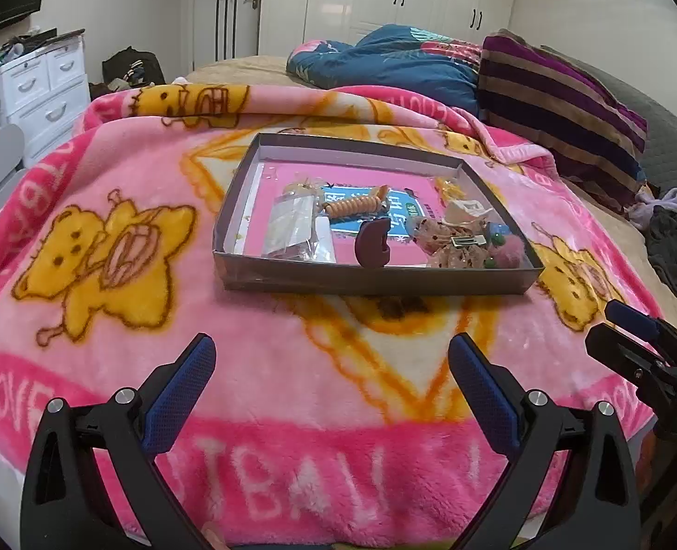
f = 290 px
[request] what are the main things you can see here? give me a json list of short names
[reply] ["shallow open box", "small items in the box", "blanket", "striped pillow", "chest of drawers", "bed", "gripper jaws"]
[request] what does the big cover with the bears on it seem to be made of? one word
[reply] fleece
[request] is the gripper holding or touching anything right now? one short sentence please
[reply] it doesn't seem to be holding anything, the jaws are open and empty.
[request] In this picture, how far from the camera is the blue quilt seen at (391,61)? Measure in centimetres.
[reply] Its depth is about 55.2 cm.
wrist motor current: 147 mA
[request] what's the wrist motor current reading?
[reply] 147 mA
